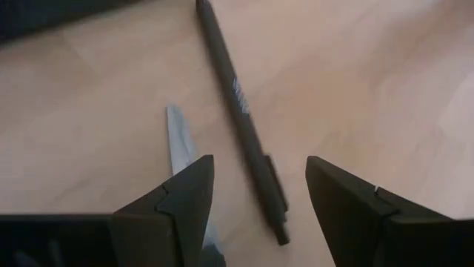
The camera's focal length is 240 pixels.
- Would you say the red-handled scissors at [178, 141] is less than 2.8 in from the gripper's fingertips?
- Yes
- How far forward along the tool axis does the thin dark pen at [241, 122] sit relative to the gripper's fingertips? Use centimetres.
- I'd say 2.3 cm.
